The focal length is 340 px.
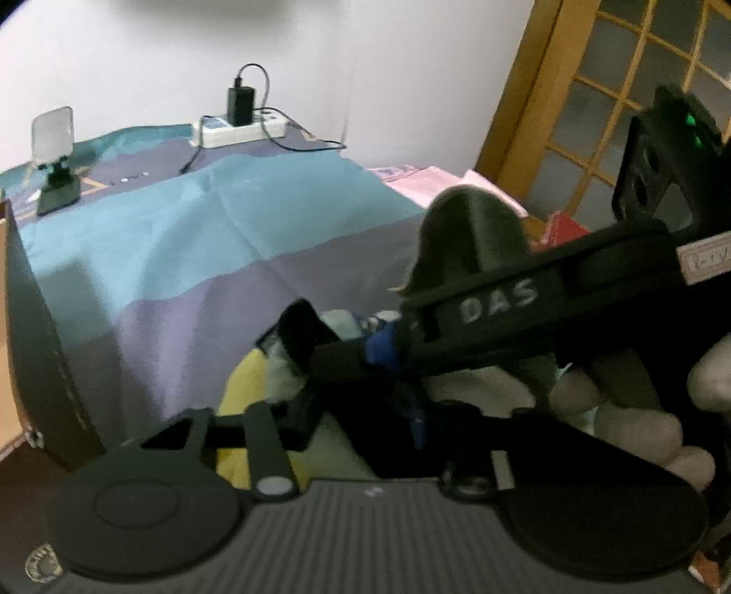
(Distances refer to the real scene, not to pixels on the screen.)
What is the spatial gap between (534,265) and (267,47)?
68.1 centimetres

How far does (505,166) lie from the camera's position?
1377 mm

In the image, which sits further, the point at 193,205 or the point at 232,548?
the point at 193,205

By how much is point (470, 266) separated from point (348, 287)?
10.8cm

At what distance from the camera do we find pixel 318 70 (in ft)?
1.98

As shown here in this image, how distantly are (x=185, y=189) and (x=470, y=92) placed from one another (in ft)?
3.46

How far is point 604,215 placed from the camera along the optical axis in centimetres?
116.2

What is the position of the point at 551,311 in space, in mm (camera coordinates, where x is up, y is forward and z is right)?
(-2, 72, 41)

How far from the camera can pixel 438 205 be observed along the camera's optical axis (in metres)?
0.23

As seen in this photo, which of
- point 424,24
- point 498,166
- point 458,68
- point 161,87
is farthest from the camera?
point 498,166

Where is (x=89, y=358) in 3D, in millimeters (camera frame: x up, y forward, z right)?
(-38, 174, -201)

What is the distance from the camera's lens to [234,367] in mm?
208

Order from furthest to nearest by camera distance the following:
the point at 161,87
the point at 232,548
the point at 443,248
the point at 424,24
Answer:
the point at 424,24
the point at 161,87
the point at 443,248
the point at 232,548

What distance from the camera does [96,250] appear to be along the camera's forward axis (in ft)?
0.81

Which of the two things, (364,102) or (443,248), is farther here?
(364,102)

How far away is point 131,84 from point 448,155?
107.3 centimetres

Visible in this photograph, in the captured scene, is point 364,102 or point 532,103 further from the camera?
point 532,103

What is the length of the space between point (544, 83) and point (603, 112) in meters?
0.28

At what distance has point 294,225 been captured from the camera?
0.35m

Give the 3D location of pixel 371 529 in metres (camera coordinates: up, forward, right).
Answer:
(-0.038, 0.048, -0.001)

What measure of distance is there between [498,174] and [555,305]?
1.56m

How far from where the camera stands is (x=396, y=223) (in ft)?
1.33

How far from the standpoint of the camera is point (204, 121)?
477mm
